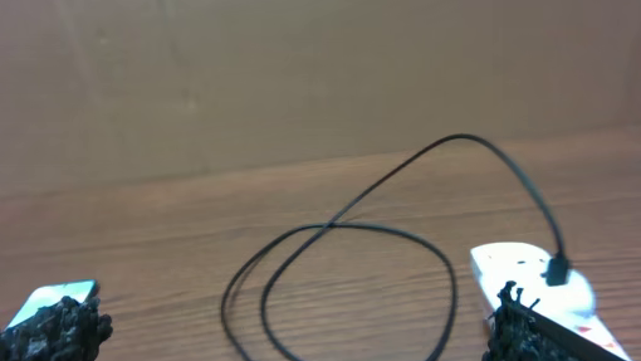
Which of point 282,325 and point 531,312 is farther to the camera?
point 282,325

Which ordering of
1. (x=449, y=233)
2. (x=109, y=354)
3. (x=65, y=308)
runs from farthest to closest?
1. (x=449, y=233)
2. (x=109, y=354)
3. (x=65, y=308)

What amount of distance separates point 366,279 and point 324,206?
139mm

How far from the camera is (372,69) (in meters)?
0.568

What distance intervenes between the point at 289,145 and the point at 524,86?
34.4cm

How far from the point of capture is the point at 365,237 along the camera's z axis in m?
0.464

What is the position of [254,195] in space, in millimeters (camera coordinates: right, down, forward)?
(-92, 21, 567)

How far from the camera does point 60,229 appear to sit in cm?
55.5

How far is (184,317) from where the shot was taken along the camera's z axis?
393 millimetres

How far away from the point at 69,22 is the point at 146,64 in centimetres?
11.3

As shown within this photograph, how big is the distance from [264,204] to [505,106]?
14.58 inches

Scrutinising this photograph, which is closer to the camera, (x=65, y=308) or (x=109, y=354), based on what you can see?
(x=65, y=308)

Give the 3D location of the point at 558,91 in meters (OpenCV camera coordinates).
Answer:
(0.334, -0.125, 0.585)

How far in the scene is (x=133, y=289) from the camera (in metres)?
0.432

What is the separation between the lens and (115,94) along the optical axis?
0.584m

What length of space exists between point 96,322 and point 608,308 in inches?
15.48

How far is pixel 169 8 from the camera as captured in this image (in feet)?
1.721

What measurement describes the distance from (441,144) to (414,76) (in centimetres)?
11.8

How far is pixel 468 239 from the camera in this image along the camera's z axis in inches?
17.33

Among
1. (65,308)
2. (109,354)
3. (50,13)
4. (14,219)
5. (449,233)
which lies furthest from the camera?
(14,219)

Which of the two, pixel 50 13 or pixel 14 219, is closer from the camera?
pixel 50 13

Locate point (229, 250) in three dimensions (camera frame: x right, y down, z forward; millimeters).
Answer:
(-106, 82, 472)

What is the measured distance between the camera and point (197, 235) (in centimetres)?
50.4
